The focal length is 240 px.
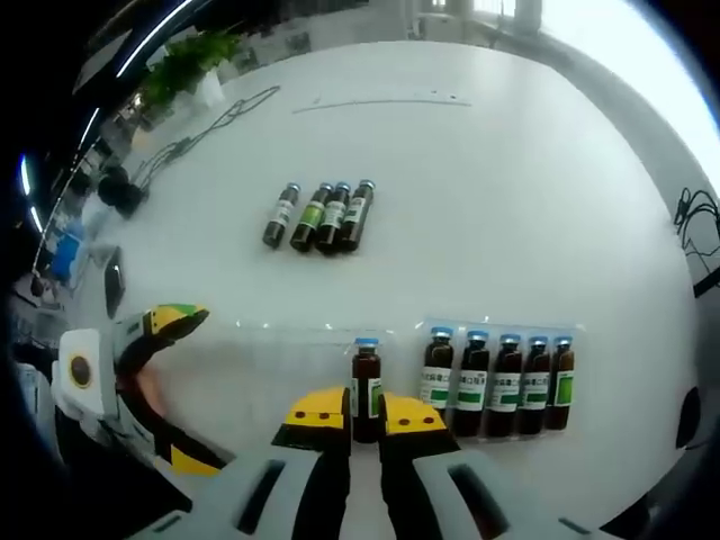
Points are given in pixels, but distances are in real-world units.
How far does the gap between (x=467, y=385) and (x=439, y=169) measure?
0.198 meters

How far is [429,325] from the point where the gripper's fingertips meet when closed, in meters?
0.048

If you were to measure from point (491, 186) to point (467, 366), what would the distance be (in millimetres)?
172

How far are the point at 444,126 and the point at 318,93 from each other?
0.262 metres

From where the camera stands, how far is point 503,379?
0.121 meters

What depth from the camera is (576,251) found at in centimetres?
16.4

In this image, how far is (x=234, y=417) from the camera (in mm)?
146

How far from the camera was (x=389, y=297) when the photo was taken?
0.566ft

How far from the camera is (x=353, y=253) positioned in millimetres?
191

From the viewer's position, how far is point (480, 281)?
6.59 inches

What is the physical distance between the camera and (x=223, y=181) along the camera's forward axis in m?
0.268

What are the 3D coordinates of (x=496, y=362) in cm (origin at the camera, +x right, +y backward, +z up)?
(7.9, -13.0, -5.5)

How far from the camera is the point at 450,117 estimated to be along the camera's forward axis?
0.258 metres

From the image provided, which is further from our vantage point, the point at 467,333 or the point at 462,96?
the point at 462,96

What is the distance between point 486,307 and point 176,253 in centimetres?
35.1

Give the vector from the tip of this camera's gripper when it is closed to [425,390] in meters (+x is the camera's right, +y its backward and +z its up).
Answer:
(0.020, -0.002, -0.013)

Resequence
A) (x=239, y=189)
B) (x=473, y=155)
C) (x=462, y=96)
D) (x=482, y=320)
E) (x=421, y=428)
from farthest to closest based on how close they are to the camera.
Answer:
(x=462, y=96), (x=239, y=189), (x=473, y=155), (x=482, y=320), (x=421, y=428)

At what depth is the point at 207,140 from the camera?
0.358 m

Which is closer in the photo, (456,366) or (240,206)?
(456,366)

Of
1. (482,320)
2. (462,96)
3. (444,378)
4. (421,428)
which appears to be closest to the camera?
(421,428)

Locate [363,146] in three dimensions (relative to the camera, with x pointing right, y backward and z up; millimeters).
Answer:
(-11, -246, 151)

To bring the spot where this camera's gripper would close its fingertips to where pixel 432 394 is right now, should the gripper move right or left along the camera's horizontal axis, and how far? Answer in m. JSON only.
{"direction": "right", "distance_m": 0.024}

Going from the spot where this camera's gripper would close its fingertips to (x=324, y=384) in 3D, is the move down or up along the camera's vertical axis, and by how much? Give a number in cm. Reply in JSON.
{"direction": "down", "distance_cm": 2.0}

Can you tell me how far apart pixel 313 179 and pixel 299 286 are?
0.401ft

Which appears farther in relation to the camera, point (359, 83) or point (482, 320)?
point (359, 83)

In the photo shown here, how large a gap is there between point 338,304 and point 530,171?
24.8cm

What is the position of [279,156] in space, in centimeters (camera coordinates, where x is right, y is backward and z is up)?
(-12.3, -26.5, 15.7)
